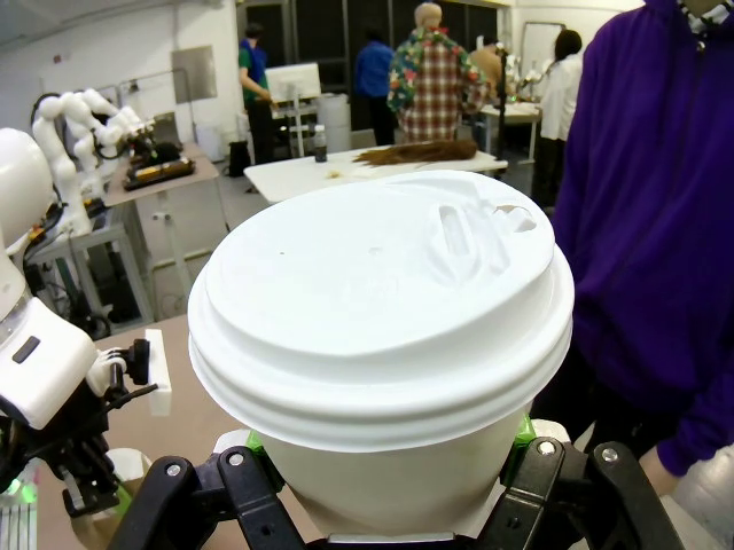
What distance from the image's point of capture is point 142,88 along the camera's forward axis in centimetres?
494.0

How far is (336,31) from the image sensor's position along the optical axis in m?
5.518

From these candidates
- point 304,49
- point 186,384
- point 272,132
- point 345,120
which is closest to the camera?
point 186,384

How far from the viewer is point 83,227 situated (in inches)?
70.22

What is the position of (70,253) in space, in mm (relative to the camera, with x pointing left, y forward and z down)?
(1511, 1745, -162)

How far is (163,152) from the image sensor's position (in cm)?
213.5

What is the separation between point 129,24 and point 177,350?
6005mm

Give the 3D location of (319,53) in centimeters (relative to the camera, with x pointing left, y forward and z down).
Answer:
(72.4, 561.8, -351.4)

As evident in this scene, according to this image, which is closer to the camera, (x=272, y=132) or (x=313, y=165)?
(x=313, y=165)

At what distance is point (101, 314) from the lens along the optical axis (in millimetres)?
2063

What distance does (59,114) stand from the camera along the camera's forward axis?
146.6 centimetres

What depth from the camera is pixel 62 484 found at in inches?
19.90

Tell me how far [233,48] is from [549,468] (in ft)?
21.684

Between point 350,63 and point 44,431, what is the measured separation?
6673 millimetres

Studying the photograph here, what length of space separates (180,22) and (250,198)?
10.991 ft

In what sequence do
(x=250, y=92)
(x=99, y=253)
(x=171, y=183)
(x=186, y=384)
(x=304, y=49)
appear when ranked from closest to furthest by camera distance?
1. (x=186, y=384)
2. (x=171, y=183)
3. (x=99, y=253)
4. (x=250, y=92)
5. (x=304, y=49)

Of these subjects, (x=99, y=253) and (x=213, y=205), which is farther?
(x=213, y=205)

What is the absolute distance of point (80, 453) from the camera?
9.49 inches

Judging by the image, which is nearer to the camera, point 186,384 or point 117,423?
point 117,423

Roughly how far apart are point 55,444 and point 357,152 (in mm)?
2057

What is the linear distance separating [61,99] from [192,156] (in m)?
0.982

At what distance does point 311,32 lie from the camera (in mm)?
5390

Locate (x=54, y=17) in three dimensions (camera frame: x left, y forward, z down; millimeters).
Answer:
(4319, 3644, -3701)
